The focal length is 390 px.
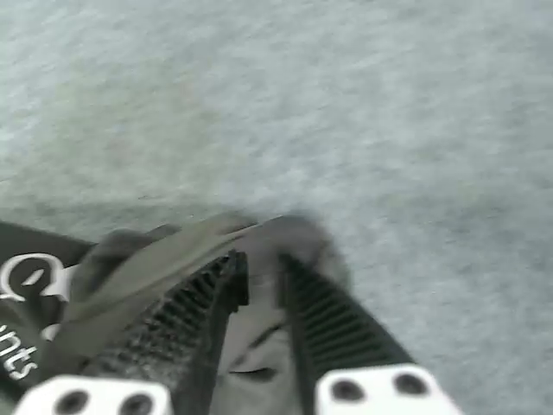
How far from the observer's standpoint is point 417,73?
10.02 inches

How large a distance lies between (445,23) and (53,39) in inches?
11.22

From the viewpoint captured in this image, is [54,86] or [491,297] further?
[54,86]

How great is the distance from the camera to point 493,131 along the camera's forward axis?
0.243 meters

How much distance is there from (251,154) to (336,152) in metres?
0.056

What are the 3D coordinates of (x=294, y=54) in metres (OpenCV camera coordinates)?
(0.016, -0.101, 0.270)

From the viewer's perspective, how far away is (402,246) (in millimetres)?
241

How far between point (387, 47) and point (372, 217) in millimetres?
113

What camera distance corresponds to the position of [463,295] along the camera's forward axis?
0.759 feet

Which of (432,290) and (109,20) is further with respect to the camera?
(109,20)

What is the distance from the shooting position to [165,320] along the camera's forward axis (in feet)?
0.320

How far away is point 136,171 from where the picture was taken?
10.75 inches

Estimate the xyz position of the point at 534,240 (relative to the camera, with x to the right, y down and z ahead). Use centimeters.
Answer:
(15.3, 2.3, 23.0)

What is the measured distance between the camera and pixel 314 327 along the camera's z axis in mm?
98

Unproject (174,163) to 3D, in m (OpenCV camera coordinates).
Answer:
(-0.067, -0.026, 0.270)

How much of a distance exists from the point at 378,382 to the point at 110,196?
0.239 m

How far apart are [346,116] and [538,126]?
11.5 cm

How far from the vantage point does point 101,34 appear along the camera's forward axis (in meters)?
0.296

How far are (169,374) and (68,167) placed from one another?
0.795ft

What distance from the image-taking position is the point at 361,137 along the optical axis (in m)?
0.254

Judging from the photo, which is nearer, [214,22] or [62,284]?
[62,284]
